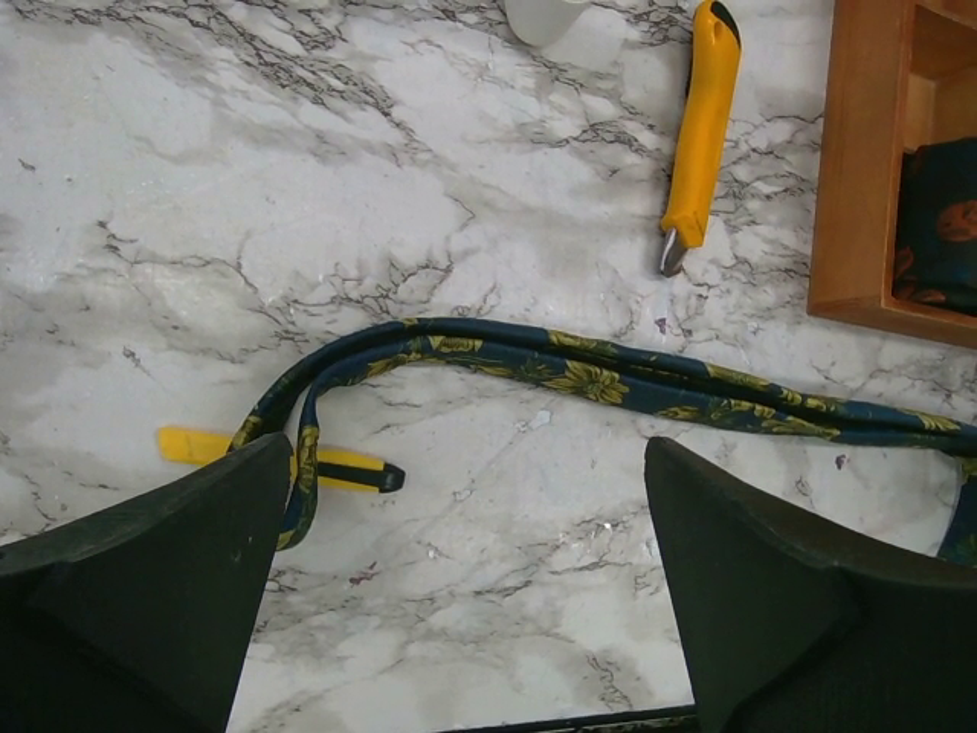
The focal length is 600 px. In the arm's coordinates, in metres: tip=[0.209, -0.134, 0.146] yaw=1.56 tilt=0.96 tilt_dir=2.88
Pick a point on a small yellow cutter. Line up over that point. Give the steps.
Small yellow cutter: pixel (344, 469)
Spot straight below the gripper: (382, 425)
Error right in the picture: about -0.018 m
Error up in the picture: about -0.018 m
Picture right, in the arm's axes = (cos(yaw), sin(yaw)) = (cos(1.56), sin(1.56)) = (0.011, 1.000)
Picture up, in the arm's axes = (-sin(yaw), cos(yaw)) = (-1.000, 0.011)
Move = error right * picture right + error up * picture up = -0.018 * (0.011, 1.000) + (-0.018) * (-1.000, 0.011) = (0.018, -0.018) m
Goal = tip + move = (0.209, -0.134) + (0.018, -0.018) = (0.227, -0.152) m
Distance to move = sqrt(0.018^2 + (-0.018)^2) = 0.025 m
Already lined up (within 0.02 m)? 0.025 >= 0.02, so no
